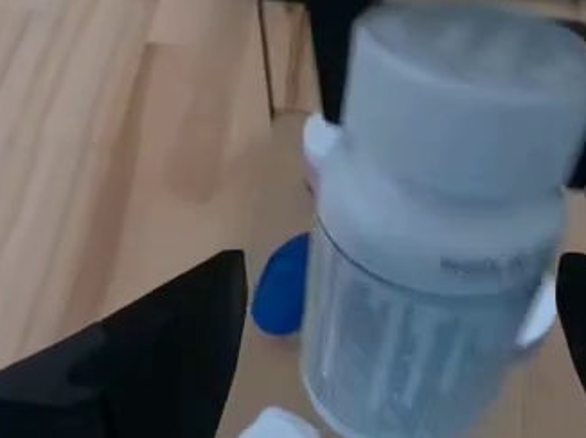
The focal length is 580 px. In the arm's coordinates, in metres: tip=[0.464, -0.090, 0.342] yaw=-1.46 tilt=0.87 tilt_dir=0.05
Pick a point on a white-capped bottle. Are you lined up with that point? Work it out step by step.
White-capped bottle: pixel (435, 221)
Going straight down, the gripper lands at: (411, 285)
Error right in the image ≈ 0.002 m
Error up in the image ≈ 0.006 m
Image right, in the arm's axes = (cos(yaw), sin(yaw)) = (cos(-1.46), sin(-1.46)) = (0.111, -0.994)
Image up, in the arm's axes = (-sin(yaw), cos(yaw)) = (0.994, 0.111)
Move = error right × image right + error up × image up = 0.002 × (0.111, -0.994) + 0.006 × (0.994, 0.111) = (0.006, -0.001) m
Target = tip + move = (0.464, -0.090) + (0.006, -0.001) = (0.470, -0.091) m
Distance to move = √(0.006² + (-0.001)²) = 0.006 m
Lined up (within 0.02 m)? 0.006 < 0.02, so yes
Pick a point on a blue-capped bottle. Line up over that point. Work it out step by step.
Blue-capped bottle: pixel (279, 280)
Going straight down, the gripper lands at: (411, 285)
Error right in the image ≈ -0.040 m
Error up in the image ≈ 0.076 m
Image right, in the arm's axes = (cos(yaw), sin(yaw)) = (cos(-1.46), sin(-1.46)) = (0.111, -0.994)
Image up, in the arm's axes = (-sin(yaw), cos(yaw)) = (0.994, 0.111)
Move = error right × image right + error up × image up = -0.040 × (0.111, -0.994) + 0.076 × (0.994, 0.111) = (0.071, 0.048) m
Target = tip + move = (0.464, -0.090) + (0.071, 0.048) = (0.535, -0.042) m
Distance to move = √(0.071² + 0.048²) = 0.086 m
Lined up to begin with (within 0.02 m)? 0.086 ≥ 0.02, so no
